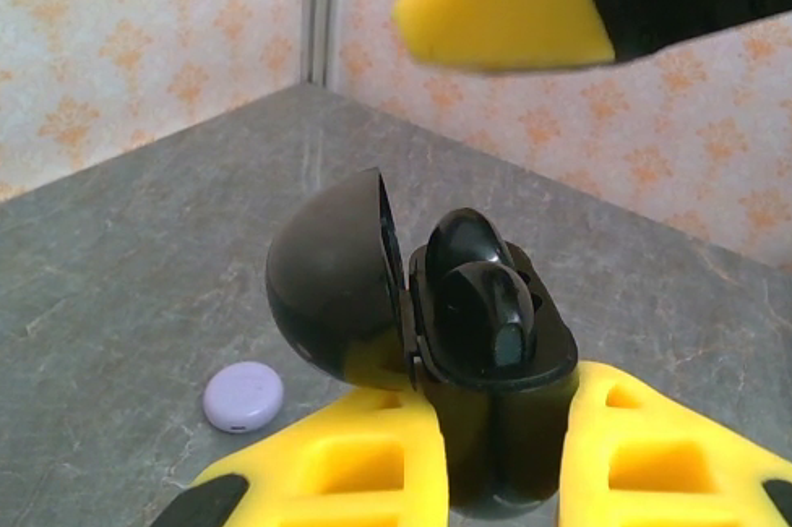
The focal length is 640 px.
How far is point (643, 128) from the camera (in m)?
0.748
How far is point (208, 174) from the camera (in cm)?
64.4
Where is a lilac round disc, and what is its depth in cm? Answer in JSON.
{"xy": [244, 394], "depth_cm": 40.8}
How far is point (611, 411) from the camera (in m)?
0.074
